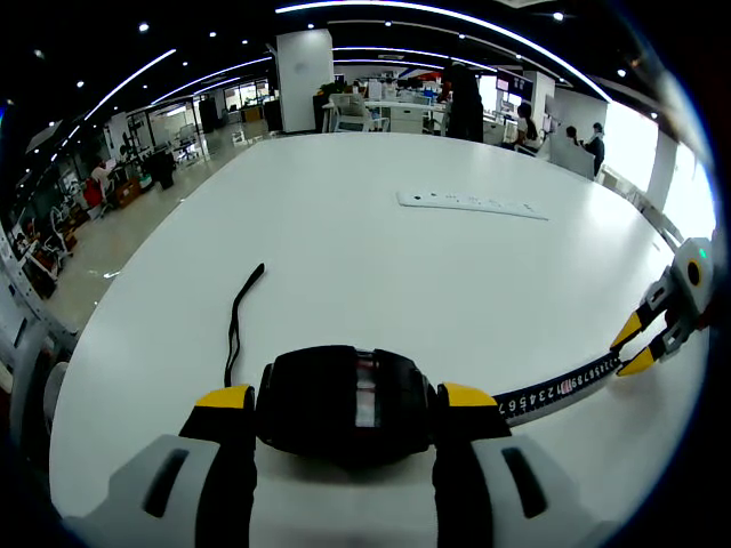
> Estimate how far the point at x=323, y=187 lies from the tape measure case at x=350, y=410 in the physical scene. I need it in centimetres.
37 cm
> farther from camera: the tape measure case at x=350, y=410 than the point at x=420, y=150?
no
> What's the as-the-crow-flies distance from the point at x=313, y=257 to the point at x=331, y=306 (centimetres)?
7 cm
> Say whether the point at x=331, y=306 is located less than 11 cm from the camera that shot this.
no
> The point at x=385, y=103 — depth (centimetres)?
248 cm
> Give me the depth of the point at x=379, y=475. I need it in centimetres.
11 cm
